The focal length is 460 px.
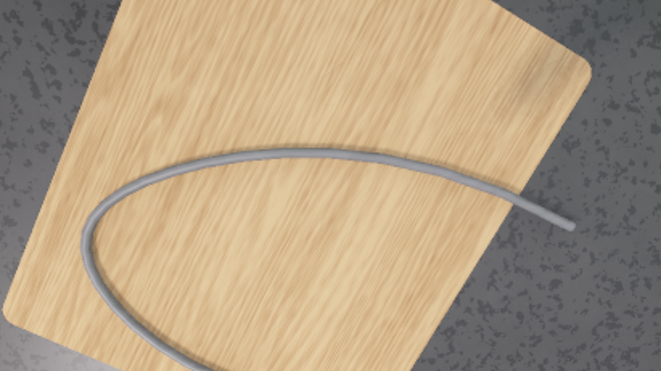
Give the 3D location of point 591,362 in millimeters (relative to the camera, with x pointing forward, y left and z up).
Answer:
(267, -165, -112)

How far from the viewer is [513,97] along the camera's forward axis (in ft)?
0.804

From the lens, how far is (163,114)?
25.4 cm

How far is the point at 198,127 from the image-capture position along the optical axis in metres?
0.254

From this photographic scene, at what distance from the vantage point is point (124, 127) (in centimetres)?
25.5

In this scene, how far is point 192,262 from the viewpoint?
26.6 centimetres

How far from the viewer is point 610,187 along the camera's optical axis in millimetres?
250

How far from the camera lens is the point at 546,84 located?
0.798 ft

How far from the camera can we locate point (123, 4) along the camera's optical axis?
0.246 m

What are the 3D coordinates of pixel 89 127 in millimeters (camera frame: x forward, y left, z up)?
(256, 127, 29)

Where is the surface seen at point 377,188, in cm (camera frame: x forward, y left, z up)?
(25.5, -2.7, -0.2)

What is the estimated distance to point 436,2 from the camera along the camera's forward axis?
24.0cm
